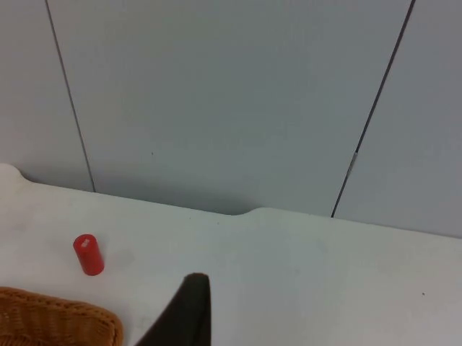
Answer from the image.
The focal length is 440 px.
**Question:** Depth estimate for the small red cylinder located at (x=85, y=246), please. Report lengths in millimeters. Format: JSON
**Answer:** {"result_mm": 578}

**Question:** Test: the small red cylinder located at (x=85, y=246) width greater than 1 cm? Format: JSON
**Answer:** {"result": true}

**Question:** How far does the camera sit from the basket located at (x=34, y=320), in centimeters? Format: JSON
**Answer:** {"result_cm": 53}

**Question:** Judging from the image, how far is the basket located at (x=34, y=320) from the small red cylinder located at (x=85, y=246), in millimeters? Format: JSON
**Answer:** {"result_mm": 104}

